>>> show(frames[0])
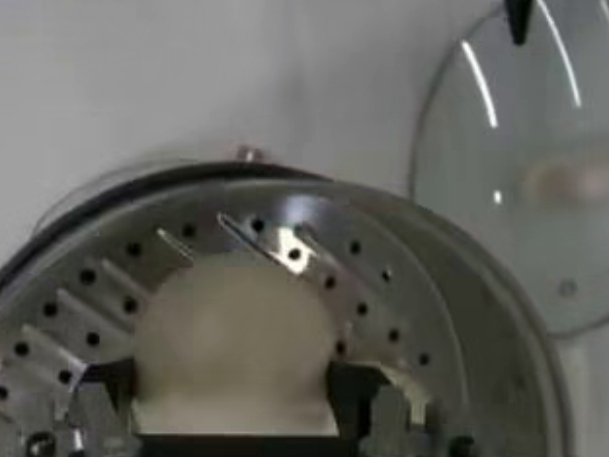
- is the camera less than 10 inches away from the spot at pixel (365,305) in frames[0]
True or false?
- False
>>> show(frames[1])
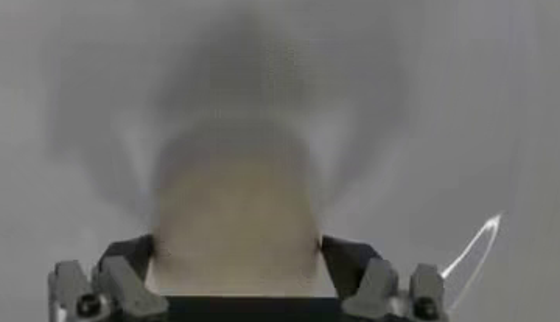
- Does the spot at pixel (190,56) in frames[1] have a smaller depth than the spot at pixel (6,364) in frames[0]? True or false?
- True
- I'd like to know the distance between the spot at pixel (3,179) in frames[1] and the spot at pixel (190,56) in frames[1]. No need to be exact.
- 4 inches
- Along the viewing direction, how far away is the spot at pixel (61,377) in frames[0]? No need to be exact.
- 11 inches
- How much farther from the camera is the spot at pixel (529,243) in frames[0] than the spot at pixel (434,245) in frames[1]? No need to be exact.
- 11 inches
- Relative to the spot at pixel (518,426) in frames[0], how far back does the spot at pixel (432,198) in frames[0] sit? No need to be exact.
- 8 inches
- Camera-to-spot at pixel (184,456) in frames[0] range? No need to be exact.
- 6 inches
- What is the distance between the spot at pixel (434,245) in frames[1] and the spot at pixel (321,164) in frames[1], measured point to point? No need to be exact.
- 3 inches
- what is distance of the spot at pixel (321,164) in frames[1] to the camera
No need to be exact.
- 10 inches
